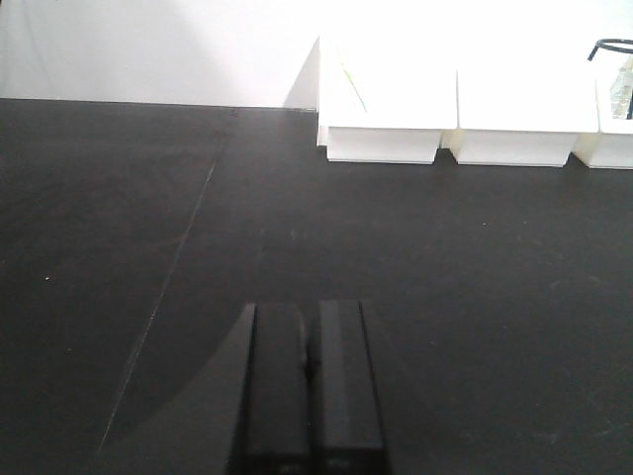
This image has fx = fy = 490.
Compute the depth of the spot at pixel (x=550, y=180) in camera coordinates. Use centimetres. Roughly 56.7 cm.
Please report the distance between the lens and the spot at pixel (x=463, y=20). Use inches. It's roughly 28.1 in from the lens.
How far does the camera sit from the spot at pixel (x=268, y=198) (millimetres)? It's about 512 mm away.
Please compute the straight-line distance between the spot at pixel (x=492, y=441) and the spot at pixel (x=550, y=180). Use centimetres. Estimated: 37.9 cm.
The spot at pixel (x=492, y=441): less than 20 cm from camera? no
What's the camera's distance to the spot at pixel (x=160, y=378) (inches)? It's about 12.0 in away.
